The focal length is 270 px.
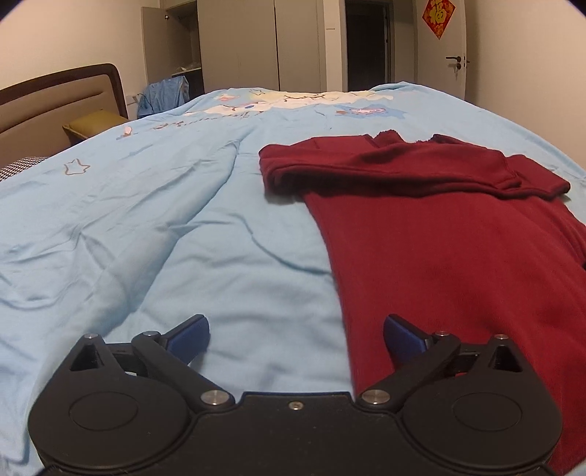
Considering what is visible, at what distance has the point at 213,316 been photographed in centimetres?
15.3

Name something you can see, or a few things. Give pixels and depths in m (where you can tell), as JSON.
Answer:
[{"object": "bed stand grey wardrobes", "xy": [256, 44], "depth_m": 2.177}, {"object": "white door", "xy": [443, 51], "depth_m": 1.679}, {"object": "light blue bedspread", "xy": [147, 220]}, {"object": "blue garment", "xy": [165, 95], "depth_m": 2.054}, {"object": "brown padded headboard", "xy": [55, 99]}, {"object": "olive pillow", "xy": [95, 123], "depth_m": 1.188}]

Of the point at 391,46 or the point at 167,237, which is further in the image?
the point at 391,46

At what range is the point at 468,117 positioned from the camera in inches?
27.10

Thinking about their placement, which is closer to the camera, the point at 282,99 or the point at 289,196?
the point at 289,196

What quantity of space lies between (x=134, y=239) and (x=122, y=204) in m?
0.135

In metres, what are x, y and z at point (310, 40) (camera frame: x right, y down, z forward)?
(0.125, -2.107, 2.151)

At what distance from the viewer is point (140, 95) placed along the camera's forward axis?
2029 mm

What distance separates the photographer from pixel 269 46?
7.192 feet

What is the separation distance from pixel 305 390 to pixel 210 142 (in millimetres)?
506

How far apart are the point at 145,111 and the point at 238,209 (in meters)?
2.620

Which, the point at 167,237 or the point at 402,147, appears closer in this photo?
the point at 167,237

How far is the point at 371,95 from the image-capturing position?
1.154m

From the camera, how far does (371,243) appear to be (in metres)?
0.199

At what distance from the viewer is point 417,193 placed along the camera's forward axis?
280 mm

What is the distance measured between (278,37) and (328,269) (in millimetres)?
2907

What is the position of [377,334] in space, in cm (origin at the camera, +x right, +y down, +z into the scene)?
(4.3, 4.6, 14.0)

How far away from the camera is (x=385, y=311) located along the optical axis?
15.1 cm
